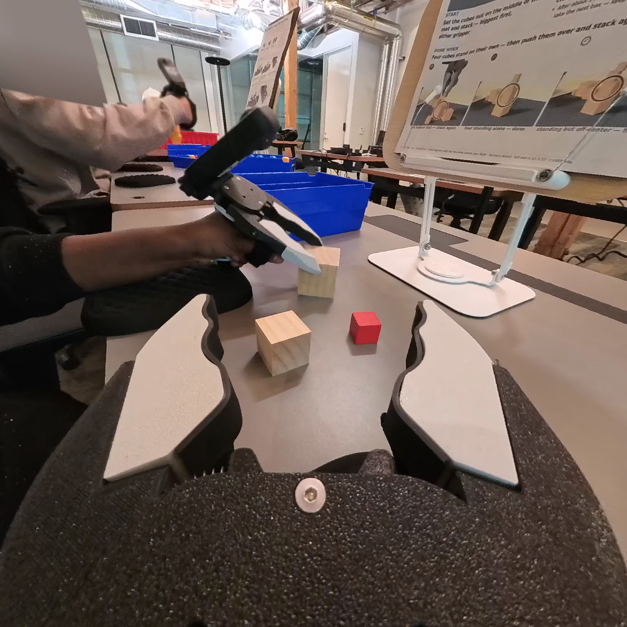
### In this picture, how far from the camera is the grey table @ (x=339, y=407) in cm?
21.4 cm

### Need the closer of pixel (x=426, y=151) and the red cube @ (x=365, y=328) to the camera.
the red cube @ (x=365, y=328)

### what depth is pixel (x=195, y=182) at
Report lengths in cm.
28.7 cm

